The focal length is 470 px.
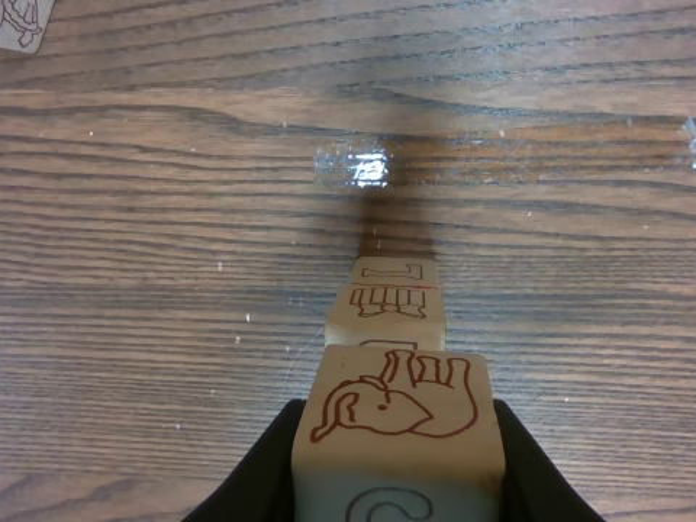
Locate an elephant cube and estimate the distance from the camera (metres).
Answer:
[390, 411], 0.079 metres

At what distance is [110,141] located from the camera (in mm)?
176

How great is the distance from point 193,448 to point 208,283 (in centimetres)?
7.7

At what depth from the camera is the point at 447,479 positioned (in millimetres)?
69

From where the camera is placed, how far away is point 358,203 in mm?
170

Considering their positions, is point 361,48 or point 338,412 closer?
point 338,412

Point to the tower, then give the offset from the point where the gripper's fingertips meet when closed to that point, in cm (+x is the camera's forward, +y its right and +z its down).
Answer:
(386, 296), offset (3.6, 0.4, -2.4)

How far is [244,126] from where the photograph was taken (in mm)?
168

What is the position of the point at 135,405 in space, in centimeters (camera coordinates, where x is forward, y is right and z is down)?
(20.6, -9.0, 6.1)

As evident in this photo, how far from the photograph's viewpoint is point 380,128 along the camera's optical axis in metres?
0.16

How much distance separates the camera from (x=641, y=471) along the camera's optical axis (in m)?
0.18

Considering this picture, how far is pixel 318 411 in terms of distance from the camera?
0.260ft

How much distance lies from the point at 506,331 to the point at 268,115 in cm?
11.7

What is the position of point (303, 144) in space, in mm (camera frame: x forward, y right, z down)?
(166, -15, -41)

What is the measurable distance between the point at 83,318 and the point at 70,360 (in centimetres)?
2.1

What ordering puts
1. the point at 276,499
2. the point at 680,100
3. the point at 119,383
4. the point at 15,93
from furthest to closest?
the point at 119,383 > the point at 15,93 > the point at 680,100 > the point at 276,499

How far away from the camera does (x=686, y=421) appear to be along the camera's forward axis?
0.574 feet

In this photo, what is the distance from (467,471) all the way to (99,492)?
21.5 cm

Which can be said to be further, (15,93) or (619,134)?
(15,93)
